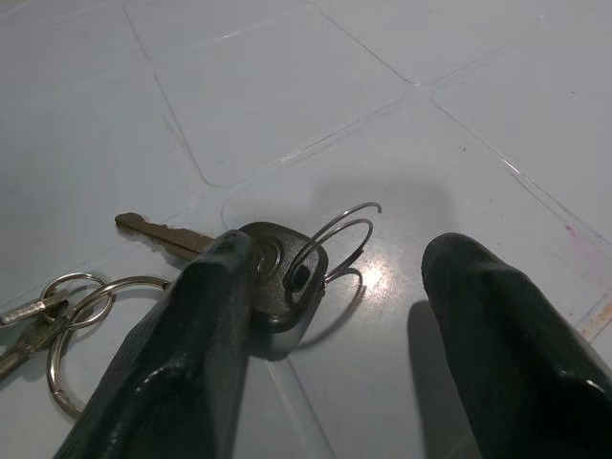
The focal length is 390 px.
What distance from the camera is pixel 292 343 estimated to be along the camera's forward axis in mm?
107

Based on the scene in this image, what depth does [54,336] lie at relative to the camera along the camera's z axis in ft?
0.359

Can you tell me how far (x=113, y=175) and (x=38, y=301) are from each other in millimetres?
59

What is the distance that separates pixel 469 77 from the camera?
0.192 meters

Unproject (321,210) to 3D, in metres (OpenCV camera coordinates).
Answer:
(0.006, -0.005, 0.138)

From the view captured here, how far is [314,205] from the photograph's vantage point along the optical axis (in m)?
0.140

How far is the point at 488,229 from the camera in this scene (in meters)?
0.131

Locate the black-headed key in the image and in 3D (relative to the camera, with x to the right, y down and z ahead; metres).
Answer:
(273, 277), at (-0.009, 0.015, 0.110)

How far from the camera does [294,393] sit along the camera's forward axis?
98mm

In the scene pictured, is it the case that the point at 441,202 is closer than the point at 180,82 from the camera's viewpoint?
Yes

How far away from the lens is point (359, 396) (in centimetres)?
9.8

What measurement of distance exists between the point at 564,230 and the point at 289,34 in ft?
0.598

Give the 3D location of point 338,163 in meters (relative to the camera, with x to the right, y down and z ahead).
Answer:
(0.013, -0.024, 0.155)

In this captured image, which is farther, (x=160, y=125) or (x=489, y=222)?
(x=160, y=125)

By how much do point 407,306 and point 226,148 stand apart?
0.323ft

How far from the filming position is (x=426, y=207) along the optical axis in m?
0.137

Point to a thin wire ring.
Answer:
[335, 244]

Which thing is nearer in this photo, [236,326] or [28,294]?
[236,326]

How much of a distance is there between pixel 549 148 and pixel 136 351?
0.538ft
